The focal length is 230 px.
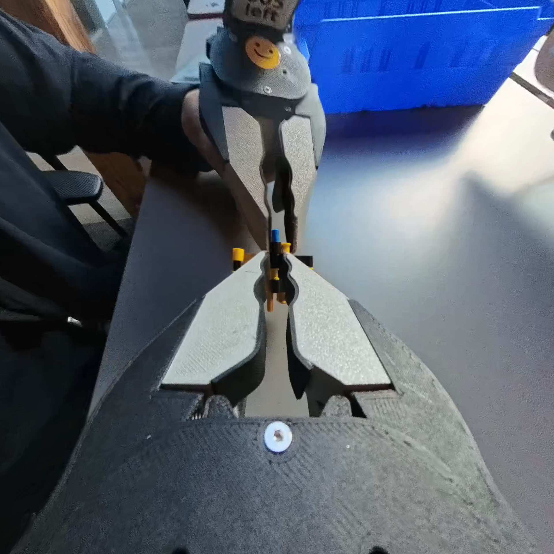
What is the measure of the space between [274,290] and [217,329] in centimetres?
7.2

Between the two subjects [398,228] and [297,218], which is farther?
[398,228]

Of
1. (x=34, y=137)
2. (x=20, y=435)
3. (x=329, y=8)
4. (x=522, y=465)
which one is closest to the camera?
(x=522, y=465)

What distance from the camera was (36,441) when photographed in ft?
0.71

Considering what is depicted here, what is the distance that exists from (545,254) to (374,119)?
0.886 ft

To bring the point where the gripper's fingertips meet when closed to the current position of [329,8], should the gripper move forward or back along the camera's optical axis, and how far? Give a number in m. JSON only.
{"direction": "forward", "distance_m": 0.236}

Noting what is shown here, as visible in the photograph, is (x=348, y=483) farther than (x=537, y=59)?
No

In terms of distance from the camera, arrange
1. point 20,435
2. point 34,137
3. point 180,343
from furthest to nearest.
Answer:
point 34,137, point 20,435, point 180,343

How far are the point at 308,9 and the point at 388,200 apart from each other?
1.284 feet

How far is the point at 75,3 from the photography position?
2.95m

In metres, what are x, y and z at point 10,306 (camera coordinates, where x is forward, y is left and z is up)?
(0.200, 0.229, -0.025)

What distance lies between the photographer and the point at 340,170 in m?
0.29

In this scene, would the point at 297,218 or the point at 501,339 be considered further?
the point at 501,339

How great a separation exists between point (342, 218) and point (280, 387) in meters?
0.18

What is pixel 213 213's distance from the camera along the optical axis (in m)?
0.26

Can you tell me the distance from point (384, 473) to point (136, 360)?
0.226ft

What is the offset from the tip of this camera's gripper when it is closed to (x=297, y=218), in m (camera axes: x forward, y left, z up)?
(0.006, -0.014, 0.026)

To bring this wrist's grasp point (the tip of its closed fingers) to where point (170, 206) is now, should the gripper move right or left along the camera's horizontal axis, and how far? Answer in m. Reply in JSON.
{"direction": "left", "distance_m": 0.121}

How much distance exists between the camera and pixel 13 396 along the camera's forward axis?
0.20m

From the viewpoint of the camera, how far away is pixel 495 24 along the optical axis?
268mm

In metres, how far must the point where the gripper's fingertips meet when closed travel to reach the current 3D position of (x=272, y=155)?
0.09

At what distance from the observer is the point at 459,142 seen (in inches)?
12.17

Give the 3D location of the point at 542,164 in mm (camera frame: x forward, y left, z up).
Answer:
(283, -323, 138)

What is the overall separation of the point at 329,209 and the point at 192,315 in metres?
0.21

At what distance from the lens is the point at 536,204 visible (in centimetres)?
25.0

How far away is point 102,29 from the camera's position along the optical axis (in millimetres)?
3098

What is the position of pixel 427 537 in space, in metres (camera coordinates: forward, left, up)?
(0.038, -0.024, -0.042)
